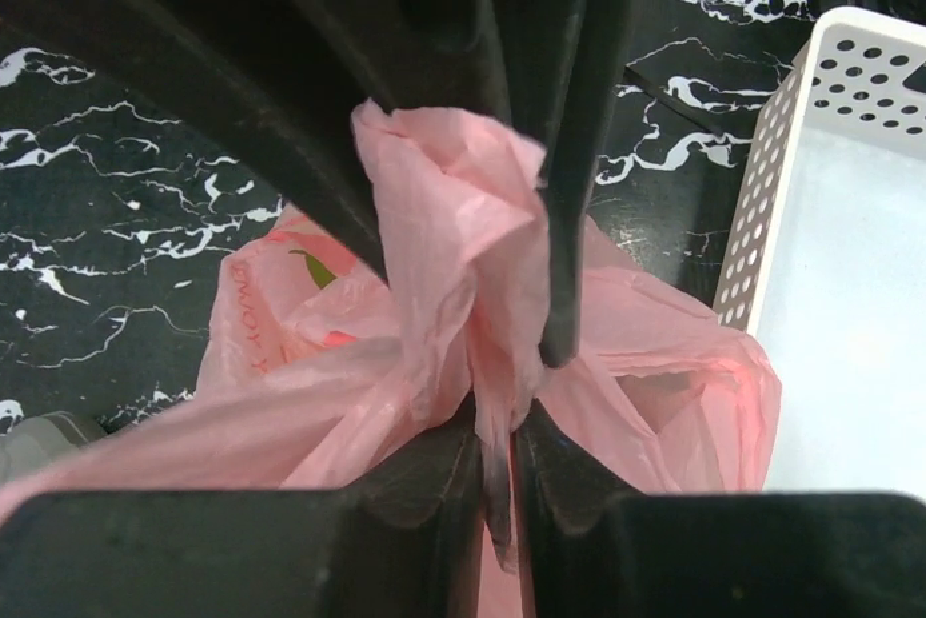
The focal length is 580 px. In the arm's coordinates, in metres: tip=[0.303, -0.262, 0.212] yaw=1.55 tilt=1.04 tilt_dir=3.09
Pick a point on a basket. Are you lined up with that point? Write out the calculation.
Basket: at (903, 286)
Going straight down, the gripper lands at: (496, 394)
Offset right in the image ≈ 0.260 m
Offset up in the image ≈ 0.074 m
Image right, in the arm's axes = (cos(yaw), sin(yaw)) = (cos(1.55), sin(1.55)) = (0.021, 1.000)
Image up, in the arm's axes = (-sin(yaw), cos(yaw)) = (-1.000, 0.021)
Move = offset right × image right + offset up × image up = 0.260 × (0.021, 1.000) + 0.074 × (-1.000, 0.021) = (-0.069, 0.262) m
Goal = tip + move = (0.303, -0.262) + (-0.069, 0.262) = (0.234, 0.000) m
Length of the move = √((-0.069)² + 0.262²) = 0.271 m
Lined up (within 0.02 m)? 0.271 ≥ 0.02, so no
